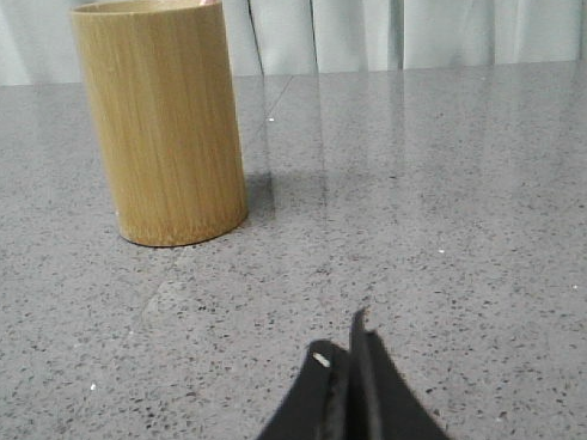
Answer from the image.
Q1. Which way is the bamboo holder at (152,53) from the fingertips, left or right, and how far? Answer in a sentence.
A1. The TCP must translate sideways to align with the bamboo holder at (152,53), by 9.7 cm to the left.

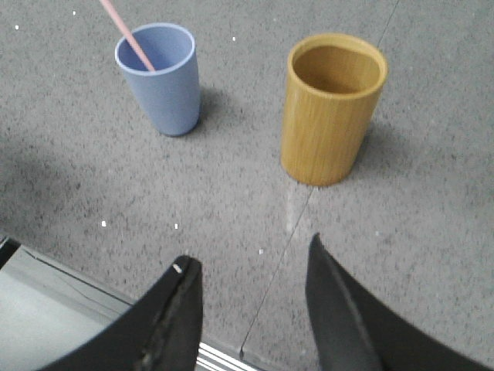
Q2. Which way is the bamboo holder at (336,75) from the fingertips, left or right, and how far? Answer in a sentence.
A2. The TCP must translate sideways to align with the bamboo holder at (336,75), by 8.2 cm to the right.

